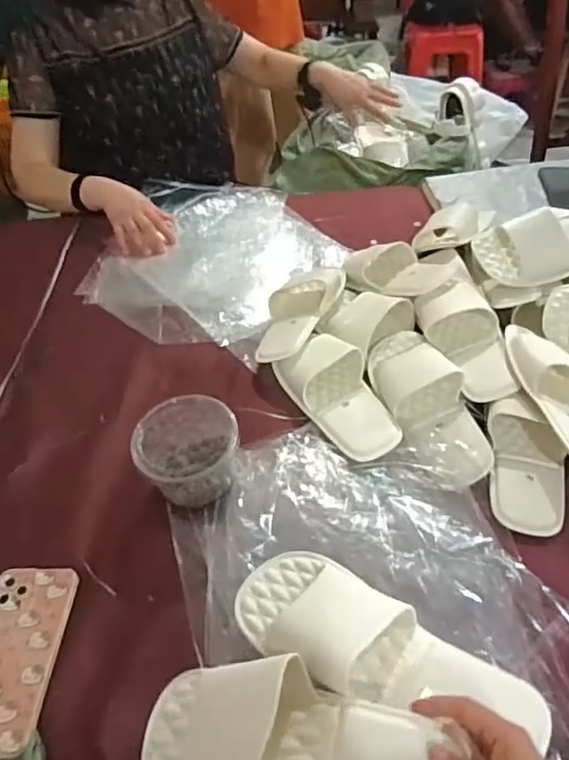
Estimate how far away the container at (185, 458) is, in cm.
66.4
